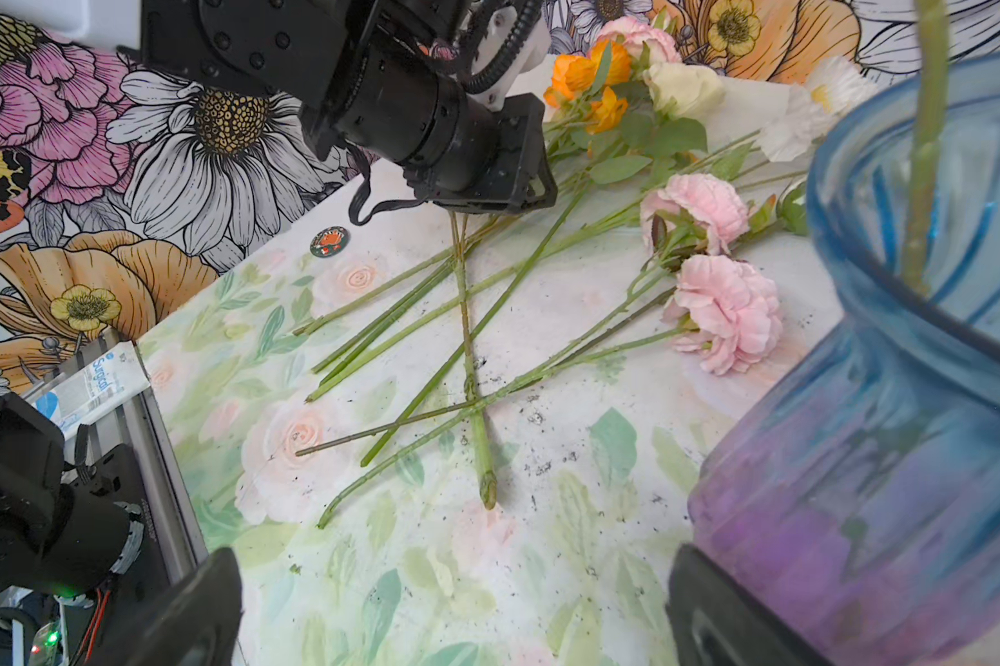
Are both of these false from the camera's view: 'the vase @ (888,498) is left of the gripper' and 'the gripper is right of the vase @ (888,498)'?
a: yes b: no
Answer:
a
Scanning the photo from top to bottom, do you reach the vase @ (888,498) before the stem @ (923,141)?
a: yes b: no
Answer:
b
